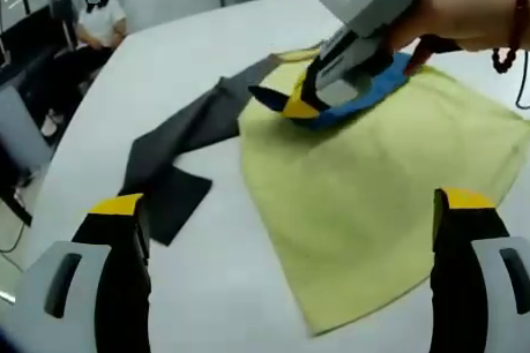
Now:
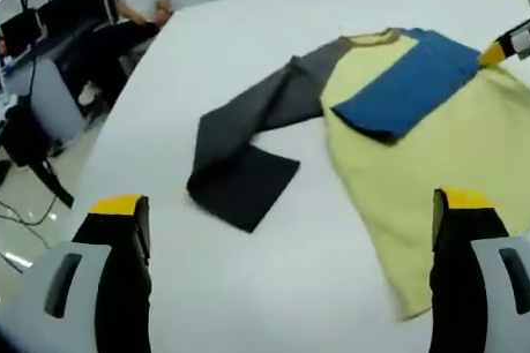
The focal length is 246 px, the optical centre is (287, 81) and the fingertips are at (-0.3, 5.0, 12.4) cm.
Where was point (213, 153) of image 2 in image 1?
[138, 174]
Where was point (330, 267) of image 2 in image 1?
[236, 278]
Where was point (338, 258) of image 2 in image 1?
[243, 271]
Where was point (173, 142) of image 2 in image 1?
[109, 165]
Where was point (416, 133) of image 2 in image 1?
[331, 145]
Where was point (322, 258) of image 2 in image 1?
[228, 270]
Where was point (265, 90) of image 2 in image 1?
[190, 112]
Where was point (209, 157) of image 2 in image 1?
[135, 178]
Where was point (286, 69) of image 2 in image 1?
[212, 91]
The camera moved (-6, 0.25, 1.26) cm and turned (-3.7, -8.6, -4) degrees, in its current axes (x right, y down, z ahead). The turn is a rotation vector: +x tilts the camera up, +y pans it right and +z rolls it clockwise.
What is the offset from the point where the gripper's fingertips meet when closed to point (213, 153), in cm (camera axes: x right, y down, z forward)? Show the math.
In image 1: (138, 174)
Lens distortion: too large to triangulate
Depth by eye ≈ 24.6 cm
Right of the camera ≈ -7.9 cm
Down from the camera ≈ 7.6 cm
From the fingertips = (right, down, depth) - fingertips = (-7.9, 7.6, 24.6) - (-0.3, 5.0, 12.4) = (-7.6, 2.6, 12.2) cm
Would the fingertips close on that exact spot? no
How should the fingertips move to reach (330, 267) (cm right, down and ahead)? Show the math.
In image 1: (236, 278)
Lens distortion: too large to triangulate
Depth by eye ≈ 14.5 cm
Right of the camera ≈ 3.2 cm
Down from the camera ≈ 14.0 cm
From the fingertips = (right, down, depth) - fingertips = (3.2, 14.0, 14.5) - (-0.3, 5.0, 12.4) = (3.5, 9.0, 2.1) cm
Would the fingertips close on that exact spot? no
